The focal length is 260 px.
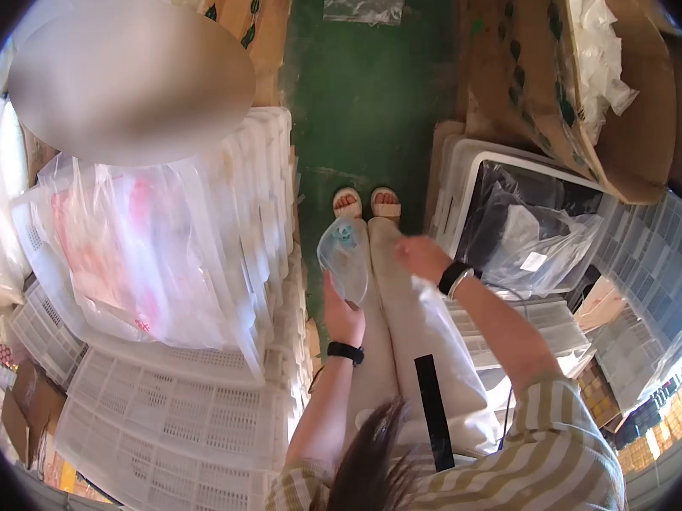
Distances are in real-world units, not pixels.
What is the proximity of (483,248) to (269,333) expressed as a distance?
1.514 ft

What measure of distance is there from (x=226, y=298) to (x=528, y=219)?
51.2 cm

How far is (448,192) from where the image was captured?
0.616 metres

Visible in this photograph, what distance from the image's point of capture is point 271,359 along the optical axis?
0.510 m

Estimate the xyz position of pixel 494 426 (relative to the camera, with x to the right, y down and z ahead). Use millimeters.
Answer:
(270, 305, 330)

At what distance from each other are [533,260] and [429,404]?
0.376 metres

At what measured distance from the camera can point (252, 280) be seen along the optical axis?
0.398 m

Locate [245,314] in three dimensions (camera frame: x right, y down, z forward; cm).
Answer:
(-12.9, 8.0, 33.2)

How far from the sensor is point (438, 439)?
0.984 ft

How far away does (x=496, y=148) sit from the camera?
49.7 centimetres

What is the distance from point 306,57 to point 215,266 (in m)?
0.708

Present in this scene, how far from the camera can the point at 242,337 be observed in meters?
0.336

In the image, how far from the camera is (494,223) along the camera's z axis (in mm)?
454

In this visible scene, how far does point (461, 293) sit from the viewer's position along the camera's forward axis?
0.357 metres

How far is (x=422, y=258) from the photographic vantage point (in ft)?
1.355

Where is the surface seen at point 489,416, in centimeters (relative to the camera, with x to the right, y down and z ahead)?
(26.0, 28.7, 34.1)

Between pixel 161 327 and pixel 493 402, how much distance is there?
2.052 ft

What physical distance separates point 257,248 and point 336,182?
53.2cm
